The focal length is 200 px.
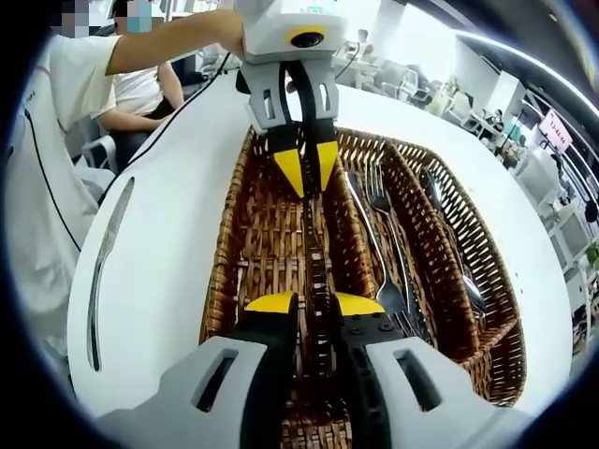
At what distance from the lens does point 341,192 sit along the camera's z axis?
0.16m

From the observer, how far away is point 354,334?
68 mm

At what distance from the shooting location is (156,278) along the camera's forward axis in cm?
11.9

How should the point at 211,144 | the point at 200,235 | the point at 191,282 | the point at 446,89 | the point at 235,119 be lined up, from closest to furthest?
the point at 191,282
the point at 200,235
the point at 211,144
the point at 235,119
the point at 446,89

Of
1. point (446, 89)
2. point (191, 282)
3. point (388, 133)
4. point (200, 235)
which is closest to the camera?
point (191, 282)

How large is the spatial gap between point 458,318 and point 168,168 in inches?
13.16

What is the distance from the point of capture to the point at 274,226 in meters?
0.17

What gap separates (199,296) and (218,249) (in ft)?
0.20

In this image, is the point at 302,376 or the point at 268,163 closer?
the point at 302,376

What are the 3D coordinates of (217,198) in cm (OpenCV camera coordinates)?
(-9.3, -1.0, 18.4)

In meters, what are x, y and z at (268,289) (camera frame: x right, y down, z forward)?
(-0.031, 0.059, 0.134)

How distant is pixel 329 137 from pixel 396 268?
13.2 centimetres

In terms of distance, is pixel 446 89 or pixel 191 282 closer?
pixel 191 282

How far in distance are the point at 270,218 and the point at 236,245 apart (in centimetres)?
5.0

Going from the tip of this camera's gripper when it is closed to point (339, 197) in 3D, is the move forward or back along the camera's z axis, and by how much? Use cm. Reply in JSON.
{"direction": "forward", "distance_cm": 3.6}

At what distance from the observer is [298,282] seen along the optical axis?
5.55 inches

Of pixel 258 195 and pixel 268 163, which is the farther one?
pixel 268 163

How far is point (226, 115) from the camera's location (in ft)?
1.00

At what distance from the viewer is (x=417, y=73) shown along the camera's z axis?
254.4 centimetres

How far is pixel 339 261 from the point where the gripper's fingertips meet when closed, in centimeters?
2.6

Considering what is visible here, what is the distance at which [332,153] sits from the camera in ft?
0.57

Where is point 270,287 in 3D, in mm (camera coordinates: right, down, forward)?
(-29, 57, 135)

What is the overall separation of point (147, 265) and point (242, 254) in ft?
0.30

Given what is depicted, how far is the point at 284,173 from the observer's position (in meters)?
0.17

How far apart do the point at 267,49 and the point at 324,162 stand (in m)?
0.11

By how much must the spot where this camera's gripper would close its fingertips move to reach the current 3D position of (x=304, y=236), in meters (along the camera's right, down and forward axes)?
(-0.016, -0.032, 0.041)

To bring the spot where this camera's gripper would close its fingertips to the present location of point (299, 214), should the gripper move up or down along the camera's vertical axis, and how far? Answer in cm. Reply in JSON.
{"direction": "up", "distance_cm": 5.0}
